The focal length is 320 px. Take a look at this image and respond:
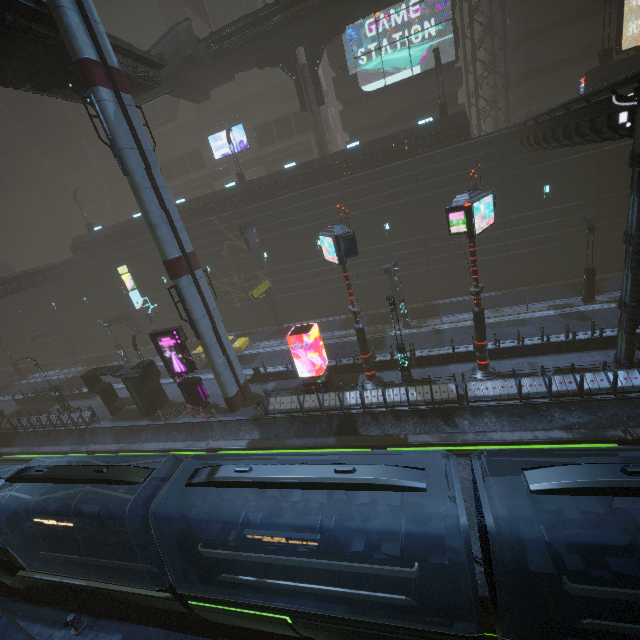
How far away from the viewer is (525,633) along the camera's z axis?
6461mm

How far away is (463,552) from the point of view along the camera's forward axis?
8719 millimetres

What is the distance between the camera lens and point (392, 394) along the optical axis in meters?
17.2

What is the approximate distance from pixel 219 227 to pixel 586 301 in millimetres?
29954

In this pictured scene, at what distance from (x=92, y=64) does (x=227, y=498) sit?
1871cm

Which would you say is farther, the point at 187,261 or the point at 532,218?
the point at 532,218

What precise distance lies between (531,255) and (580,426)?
1593 centimetres

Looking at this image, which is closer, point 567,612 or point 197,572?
point 567,612

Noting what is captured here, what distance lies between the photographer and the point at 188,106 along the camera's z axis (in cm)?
4109

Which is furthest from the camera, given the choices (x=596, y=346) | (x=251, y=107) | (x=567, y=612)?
(x=251, y=107)

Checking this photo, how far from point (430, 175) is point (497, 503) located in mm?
22141

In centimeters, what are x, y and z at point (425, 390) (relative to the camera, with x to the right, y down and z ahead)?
(552, 369, 1675)

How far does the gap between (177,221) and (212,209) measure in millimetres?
13936

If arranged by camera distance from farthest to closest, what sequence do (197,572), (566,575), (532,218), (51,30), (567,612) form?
(532,218), (51,30), (197,572), (567,612), (566,575)

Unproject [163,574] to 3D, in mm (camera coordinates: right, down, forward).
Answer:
(-5051, 8214, 10328)

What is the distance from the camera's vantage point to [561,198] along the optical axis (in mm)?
23578

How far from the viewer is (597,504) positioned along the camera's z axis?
6.94 meters

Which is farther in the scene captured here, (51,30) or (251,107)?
(251,107)

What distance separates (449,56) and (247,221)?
24128mm

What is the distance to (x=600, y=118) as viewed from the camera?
1315cm

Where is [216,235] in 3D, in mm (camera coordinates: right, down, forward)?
(-10027, -8186, 31000)

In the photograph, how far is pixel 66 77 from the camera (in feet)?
49.5

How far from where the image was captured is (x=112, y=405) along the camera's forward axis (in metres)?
24.5
